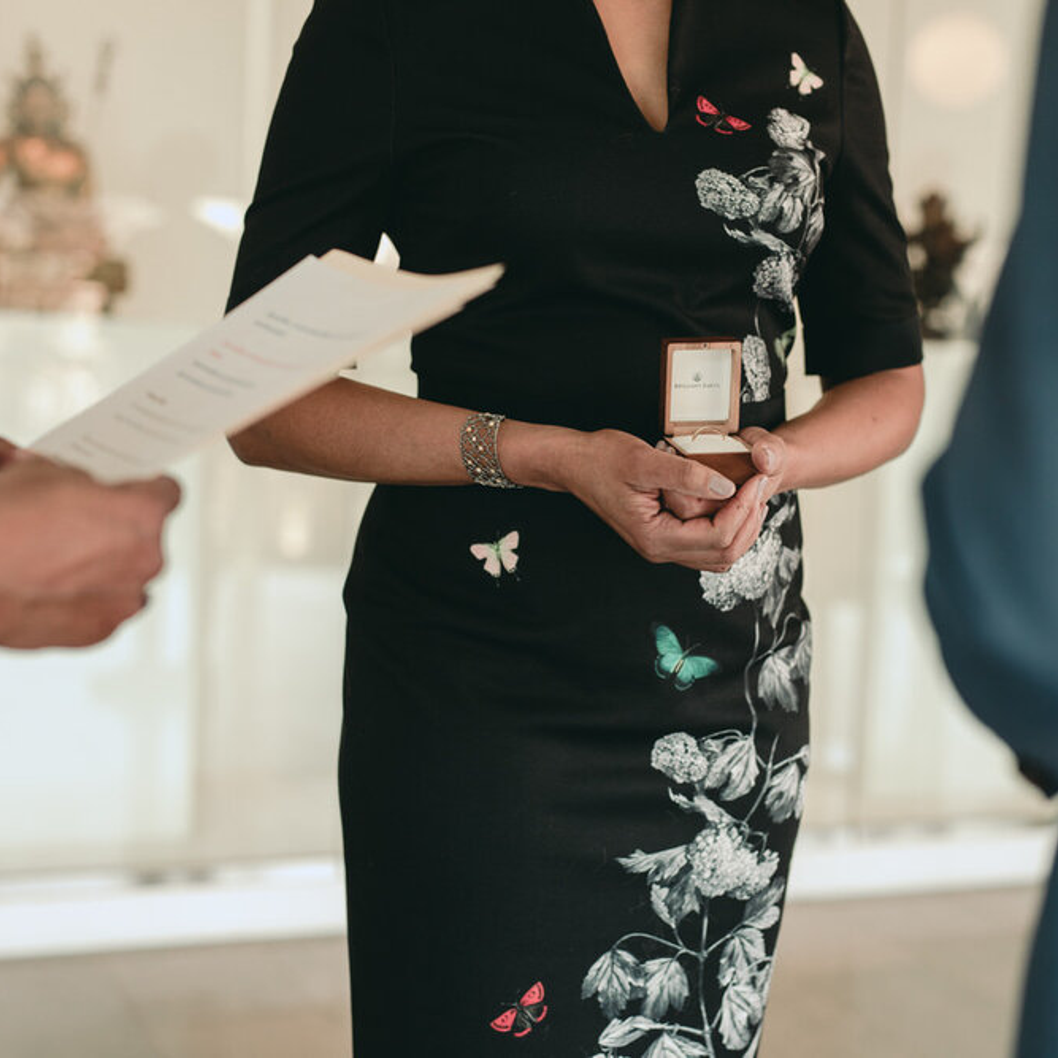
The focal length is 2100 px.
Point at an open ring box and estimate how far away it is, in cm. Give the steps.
Pixel: (705, 405)
Opposite edges: (689, 338), (736, 484)
Apparent size = √((736 - 689)² + (484 - 338)²) = 153 px
Actual size ≈ 10.9 cm
Distance from the camera = focal length × actual size / apparent size = 2100 × 10.9 / 153 = 149.6 cm
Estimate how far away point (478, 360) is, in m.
1.532
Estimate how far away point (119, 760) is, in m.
3.184
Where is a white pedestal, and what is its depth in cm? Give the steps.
Pixel: (54, 705)
Opposite edges: (16, 314), (73, 862)
Apparent size = √((73 - 16)² + (862 - 314)²) = 551 px
Actual size ≈ 82.3 cm
Distance from the camera = focal length × actual size / apparent size = 2100 × 82.3 / 551 = 313.7 cm
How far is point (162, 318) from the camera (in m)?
3.275
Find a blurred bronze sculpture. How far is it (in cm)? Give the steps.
Pixel: (35, 211)
Opposite edges: (32, 40), (35, 306)
Apparent size = √((35 - 32)² + (306 - 40)²) = 266 px
Actual size ≈ 39.9 cm
Distance from the camera = focal length × actual size / apparent size = 2100 × 39.9 / 266 = 315.0 cm
